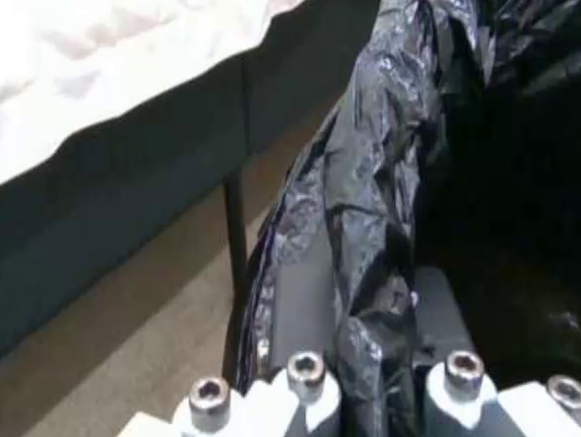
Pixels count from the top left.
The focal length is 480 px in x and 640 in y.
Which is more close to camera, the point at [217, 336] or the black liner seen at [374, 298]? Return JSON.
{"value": "black liner seen at [374, 298]"}
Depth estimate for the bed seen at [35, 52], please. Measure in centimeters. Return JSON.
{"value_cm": 31.4}
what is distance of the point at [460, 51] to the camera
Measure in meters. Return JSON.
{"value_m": 0.151}
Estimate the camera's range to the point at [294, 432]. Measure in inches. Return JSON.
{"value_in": 3.2}
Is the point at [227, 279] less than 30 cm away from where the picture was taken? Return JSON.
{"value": false}
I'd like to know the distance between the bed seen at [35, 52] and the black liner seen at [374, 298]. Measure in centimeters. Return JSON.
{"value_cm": 29.2}
